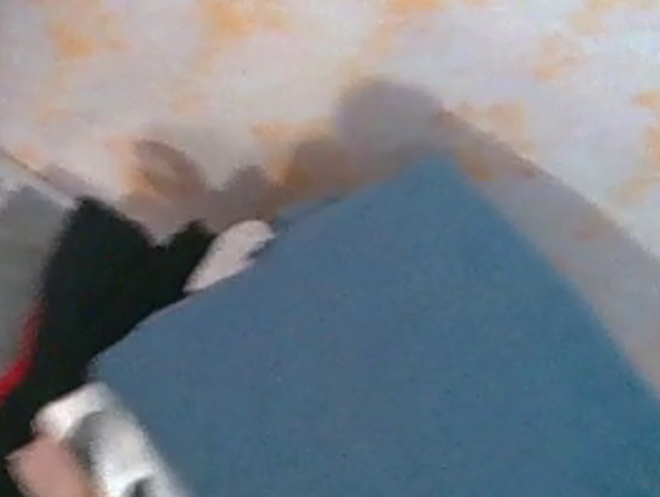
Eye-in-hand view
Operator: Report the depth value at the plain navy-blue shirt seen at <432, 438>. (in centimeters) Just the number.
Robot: 39.2
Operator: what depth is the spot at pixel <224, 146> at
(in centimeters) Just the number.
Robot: 55.2
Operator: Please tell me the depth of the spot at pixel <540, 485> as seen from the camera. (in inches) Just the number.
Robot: 16.3
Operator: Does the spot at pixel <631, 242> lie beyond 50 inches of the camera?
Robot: Nope.
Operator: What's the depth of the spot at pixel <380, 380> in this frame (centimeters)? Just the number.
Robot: 39.0
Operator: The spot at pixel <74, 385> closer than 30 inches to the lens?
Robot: Yep.
